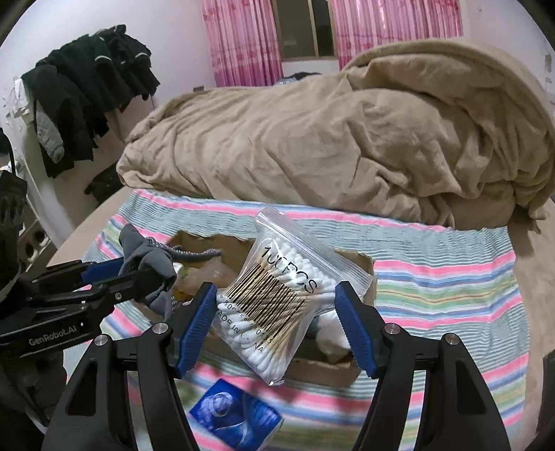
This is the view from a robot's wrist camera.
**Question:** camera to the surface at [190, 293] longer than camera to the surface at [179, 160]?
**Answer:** no

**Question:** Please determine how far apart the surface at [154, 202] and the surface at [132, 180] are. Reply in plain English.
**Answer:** The direct distance between the surface at [154, 202] and the surface at [132, 180] works out to 341mm.

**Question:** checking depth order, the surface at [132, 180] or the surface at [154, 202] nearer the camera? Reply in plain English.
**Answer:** Measured from the camera, the closer of the surface at [132, 180] and the surface at [154, 202] is the surface at [154, 202].

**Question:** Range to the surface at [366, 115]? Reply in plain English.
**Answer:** Along the camera's viewing axis, the surface at [366, 115] is 305mm out.

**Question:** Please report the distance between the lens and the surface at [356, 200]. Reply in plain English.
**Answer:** Seen from the camera, the surface at [356, 200] lies at a depth of 323mm.

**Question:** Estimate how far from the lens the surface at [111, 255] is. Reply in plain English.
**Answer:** The scene depth at the surface at [111, 255] is 362mm.

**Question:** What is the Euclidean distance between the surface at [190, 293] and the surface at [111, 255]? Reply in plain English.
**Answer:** The estimated distance from the surface at [111, 255] to the surface at [190, 293] is 280mm.

